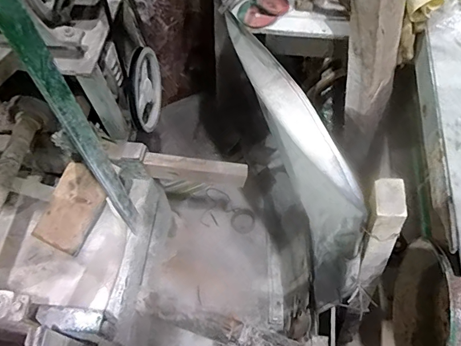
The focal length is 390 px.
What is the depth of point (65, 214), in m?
0.967
